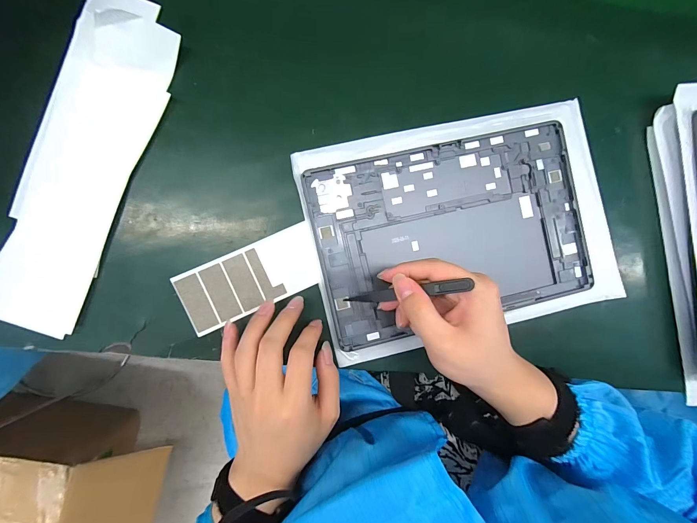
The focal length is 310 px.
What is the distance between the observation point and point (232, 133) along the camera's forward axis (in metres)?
0.28

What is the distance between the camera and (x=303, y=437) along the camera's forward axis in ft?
0.78

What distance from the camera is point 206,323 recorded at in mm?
275

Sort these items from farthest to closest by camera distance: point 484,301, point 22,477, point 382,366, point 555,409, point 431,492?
point 22,477, point 382,366, point 555,409, point 484,301, point 431,492

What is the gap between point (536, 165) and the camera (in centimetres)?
30.4

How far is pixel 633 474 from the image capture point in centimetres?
23.2

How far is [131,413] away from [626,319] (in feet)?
3.78

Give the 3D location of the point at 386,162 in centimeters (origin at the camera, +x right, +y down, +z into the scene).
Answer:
(3.5, -9.2, 28.9)

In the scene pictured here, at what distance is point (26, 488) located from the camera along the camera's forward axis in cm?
69.7

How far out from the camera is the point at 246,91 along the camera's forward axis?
0.940 ft

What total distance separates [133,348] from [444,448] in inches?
11.20

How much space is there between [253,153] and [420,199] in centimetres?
16.0

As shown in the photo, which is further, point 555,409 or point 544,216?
point 544,216

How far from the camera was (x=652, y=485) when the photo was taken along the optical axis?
0.734 ft

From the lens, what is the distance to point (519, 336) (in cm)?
30.7

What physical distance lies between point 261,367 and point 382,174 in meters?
0.19

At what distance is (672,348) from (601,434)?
0.17m

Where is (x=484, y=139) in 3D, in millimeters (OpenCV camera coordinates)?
(130, -117, 298)

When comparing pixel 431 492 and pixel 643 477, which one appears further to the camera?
pixel 643 477

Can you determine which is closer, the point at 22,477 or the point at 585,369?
the point at 585,369

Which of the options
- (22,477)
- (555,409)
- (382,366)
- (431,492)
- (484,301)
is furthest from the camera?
(22,477)

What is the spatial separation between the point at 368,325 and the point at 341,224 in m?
0.10

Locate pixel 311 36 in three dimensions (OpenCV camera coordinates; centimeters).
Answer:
(-3.5, -21.3, 29.5)
